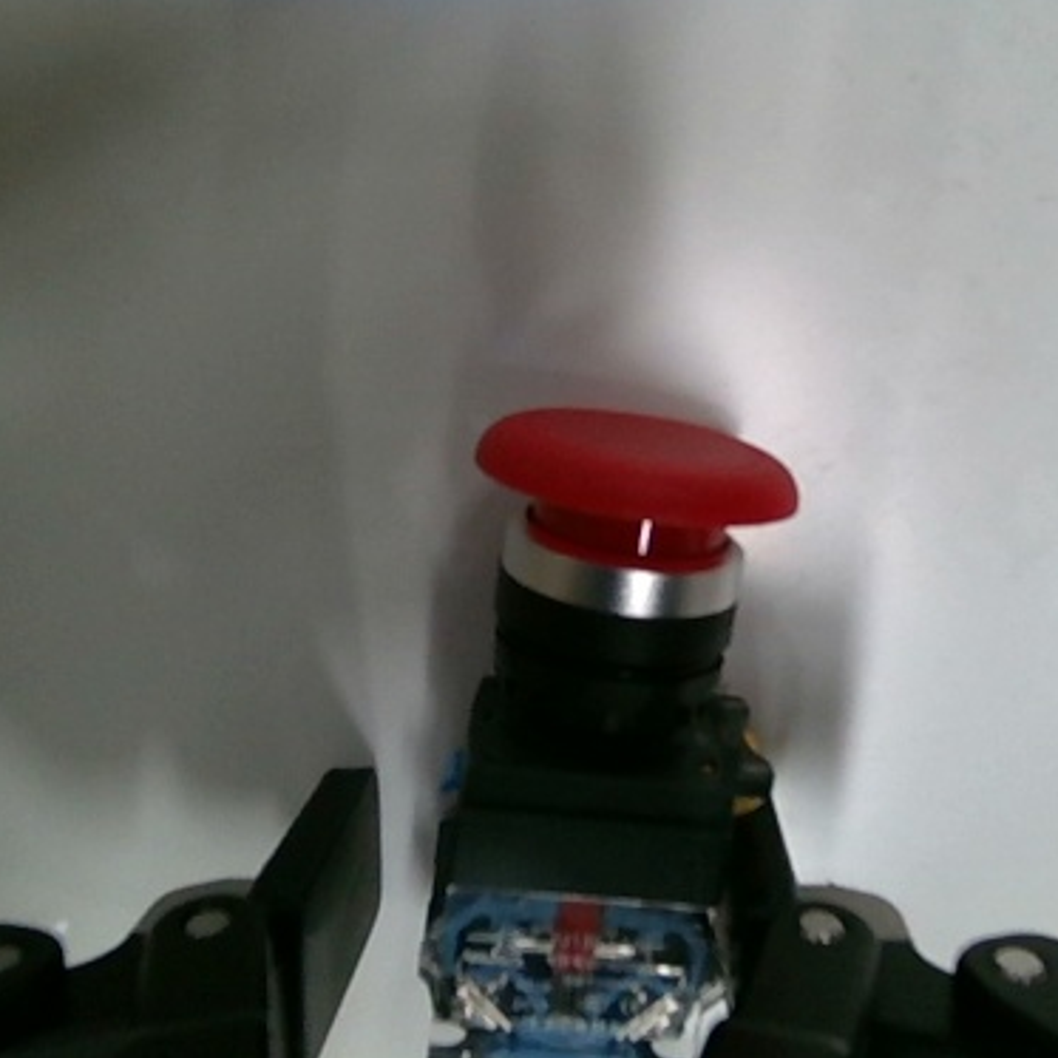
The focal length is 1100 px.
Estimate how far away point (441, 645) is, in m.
0.16
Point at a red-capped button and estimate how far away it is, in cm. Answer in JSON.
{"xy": [648, 492], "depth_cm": 12.8}
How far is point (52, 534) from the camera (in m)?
0.15
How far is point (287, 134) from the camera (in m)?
0.15
